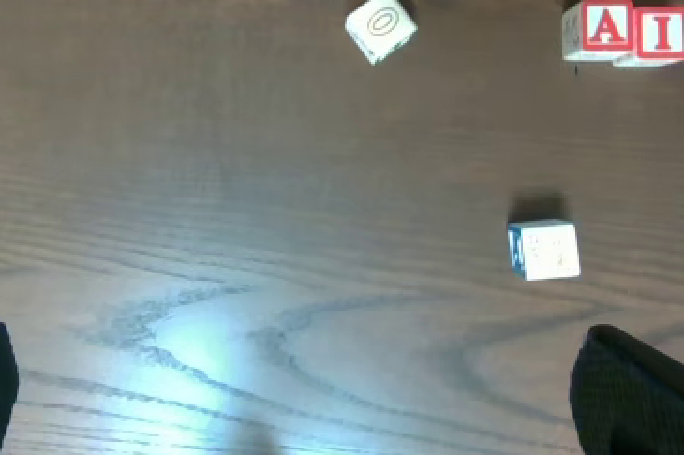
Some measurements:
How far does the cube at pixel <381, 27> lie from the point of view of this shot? It's about 355 mm away.
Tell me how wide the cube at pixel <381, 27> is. Around 34 mm, I'd say.
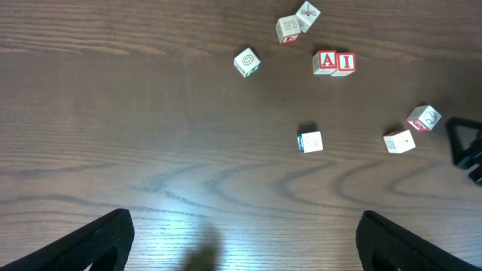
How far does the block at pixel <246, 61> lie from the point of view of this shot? It's about 381 mm away.
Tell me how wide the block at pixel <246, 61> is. Around 35 mm, I'd say.
